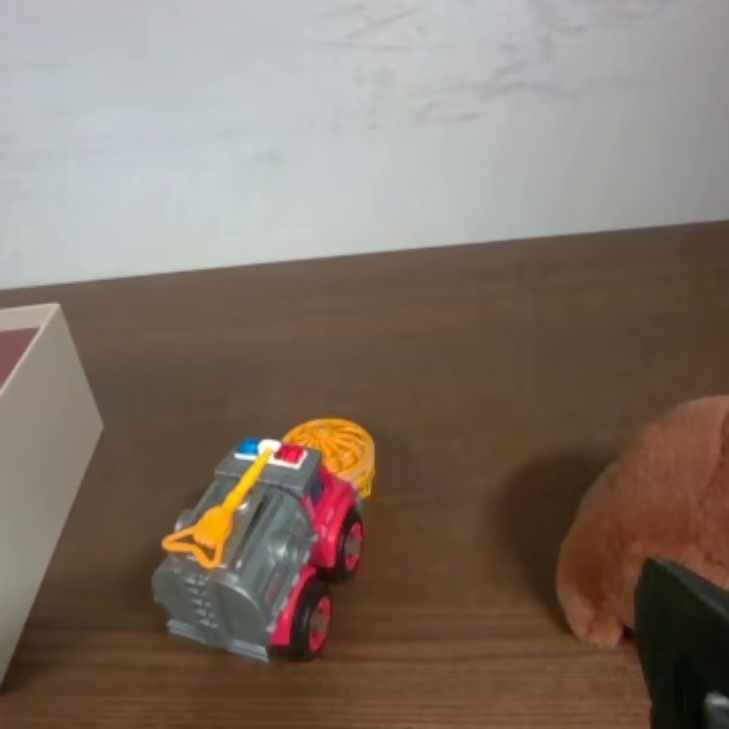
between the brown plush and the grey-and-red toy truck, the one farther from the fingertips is the brown plush.
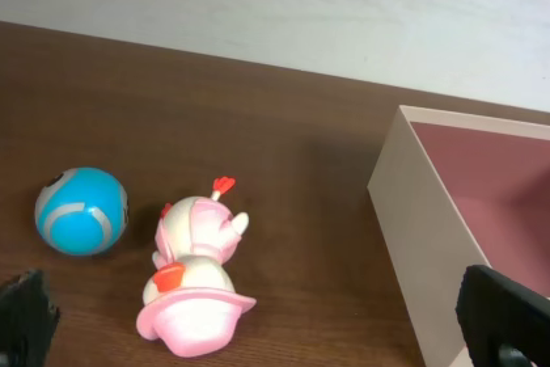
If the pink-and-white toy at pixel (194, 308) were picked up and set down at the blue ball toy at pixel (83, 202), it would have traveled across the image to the left.
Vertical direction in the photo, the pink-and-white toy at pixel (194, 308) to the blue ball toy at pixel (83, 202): up.
